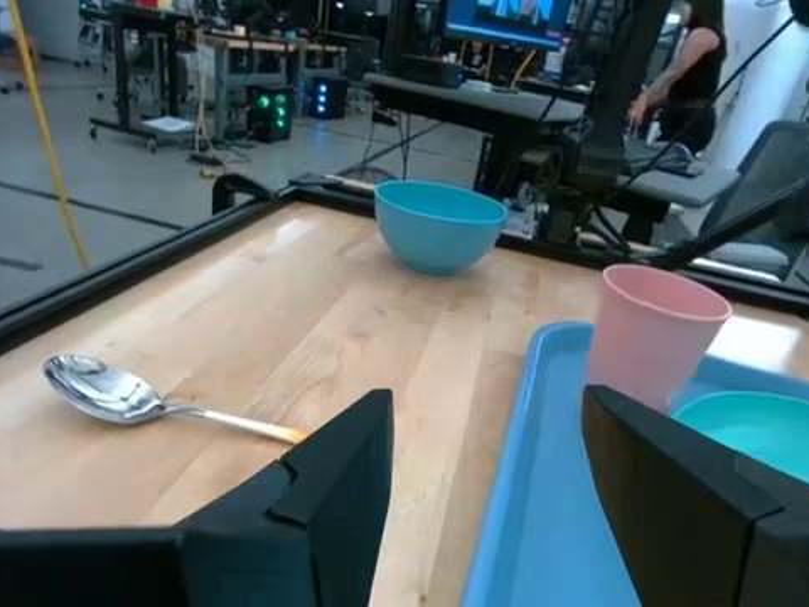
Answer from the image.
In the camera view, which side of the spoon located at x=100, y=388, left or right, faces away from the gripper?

left

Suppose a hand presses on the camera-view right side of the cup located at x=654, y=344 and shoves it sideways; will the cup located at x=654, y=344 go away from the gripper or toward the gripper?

toward the gripper

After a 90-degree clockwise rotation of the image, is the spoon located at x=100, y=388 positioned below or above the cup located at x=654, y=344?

above

